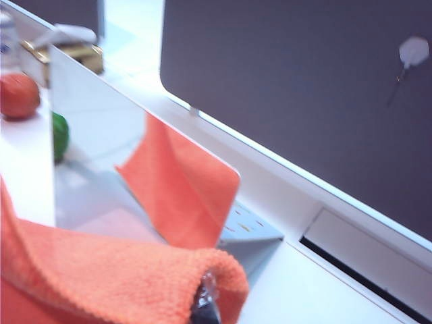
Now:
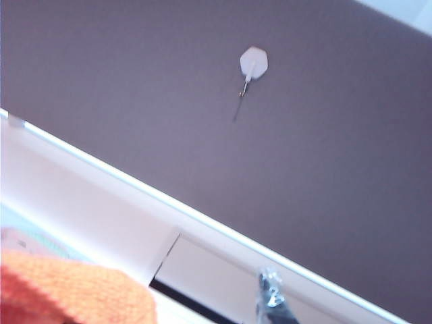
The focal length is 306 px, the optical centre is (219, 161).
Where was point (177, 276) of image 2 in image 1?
[323, 240]
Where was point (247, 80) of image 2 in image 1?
[405, 67]
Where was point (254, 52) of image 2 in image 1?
[414, 41]
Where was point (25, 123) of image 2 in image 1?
[199, 112]
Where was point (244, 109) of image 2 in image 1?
[399, 94]
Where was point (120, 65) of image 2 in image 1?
[284, 61]
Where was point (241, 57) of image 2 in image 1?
[400, 47]
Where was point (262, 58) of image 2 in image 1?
[423, 46]
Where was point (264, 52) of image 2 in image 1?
[425, 40]
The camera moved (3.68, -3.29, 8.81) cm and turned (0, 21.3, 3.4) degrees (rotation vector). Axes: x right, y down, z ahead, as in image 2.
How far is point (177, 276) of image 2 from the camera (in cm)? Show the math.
Match in image 1: (323, 240)
Lens distortion: small
Corrected for the turn = (323, 240) rotated by (0, -21.3, -3.4) degrees = (210, 233)
Shift in y = 233 - 276 = -43 px
Pixels from centre = 233 - 161 = 72 px
Depth = (focal length * move down - pixels from centre * move ahead) / shift = (306 * (-3.29) - 72 * 8.81) / (-43) = (-1006.74 - 634.32) / (-43) = -1641.06 / (-43) = 38.2 cm
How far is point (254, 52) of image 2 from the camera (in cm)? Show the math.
Match in image 1: (414, 41)
Lens distortion: small
Corrected for the turn = (414, 41) rotated by (0, -21.3, -3.4) degrees = (274, 51)
Shift in x = 274 - 254 = 20 px
Pixels from centre = 274 - 219 = 55 px
Depth = (focal length * move right - pixels from centre * move ahead) / shift = (306 * 3.68 - 55 * 8.81) / 20 = (1126.08 - 484.55) / 20 = 641.53 / 20 = 32.1 cm
